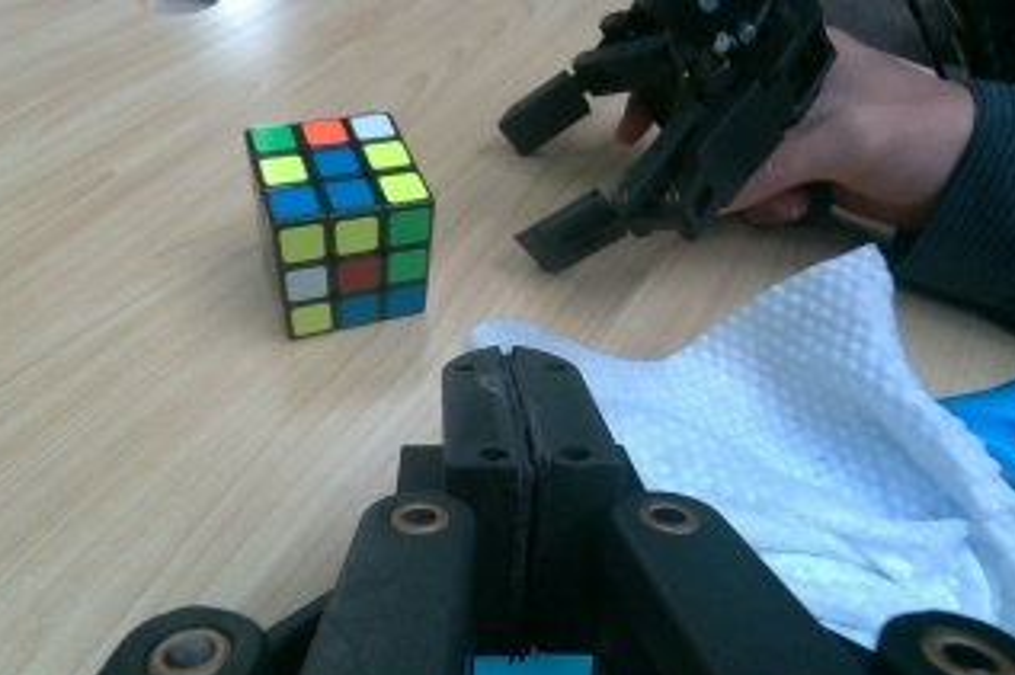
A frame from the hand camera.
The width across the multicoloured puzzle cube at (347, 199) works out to 0.06 meters.
